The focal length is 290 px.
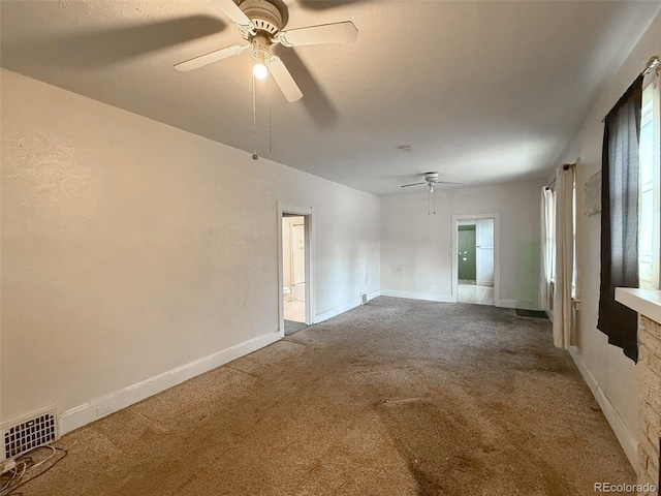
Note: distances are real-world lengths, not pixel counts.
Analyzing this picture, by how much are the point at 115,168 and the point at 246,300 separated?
1845 millimetres

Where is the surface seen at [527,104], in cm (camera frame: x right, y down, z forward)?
(159, -116, 231)

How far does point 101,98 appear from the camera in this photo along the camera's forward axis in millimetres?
2174

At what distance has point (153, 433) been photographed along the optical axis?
203 cm

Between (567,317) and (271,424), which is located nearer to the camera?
(271,424)

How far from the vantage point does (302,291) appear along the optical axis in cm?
663

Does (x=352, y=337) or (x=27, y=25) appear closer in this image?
(x=27, y=25)

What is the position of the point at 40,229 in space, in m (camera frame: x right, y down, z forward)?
(-1.97, -0.12, 1.94)

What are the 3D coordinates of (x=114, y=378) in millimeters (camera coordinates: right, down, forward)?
(-1732, 1046, 2283)

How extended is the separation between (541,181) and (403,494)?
576 centimetres

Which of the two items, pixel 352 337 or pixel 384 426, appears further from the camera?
pixel 352 337

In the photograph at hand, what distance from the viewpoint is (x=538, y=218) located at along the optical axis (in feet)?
17.6

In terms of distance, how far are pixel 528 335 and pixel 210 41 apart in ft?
15.7

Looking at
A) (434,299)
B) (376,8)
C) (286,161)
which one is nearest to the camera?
(376,8)

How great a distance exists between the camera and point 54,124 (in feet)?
6.56

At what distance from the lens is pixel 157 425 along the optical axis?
6.94 ft

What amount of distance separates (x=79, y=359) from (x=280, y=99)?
2451mm

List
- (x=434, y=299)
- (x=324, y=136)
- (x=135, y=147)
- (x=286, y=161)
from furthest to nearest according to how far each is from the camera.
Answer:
(x=434, y=299)
(x=286, y=161)
(x=324, y=136)
(x=135, y=147)

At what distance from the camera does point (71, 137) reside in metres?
2.08

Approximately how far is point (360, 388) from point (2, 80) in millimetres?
3396

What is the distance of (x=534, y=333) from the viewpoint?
159 inches

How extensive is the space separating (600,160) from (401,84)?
1.77 meters

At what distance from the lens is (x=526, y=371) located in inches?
113
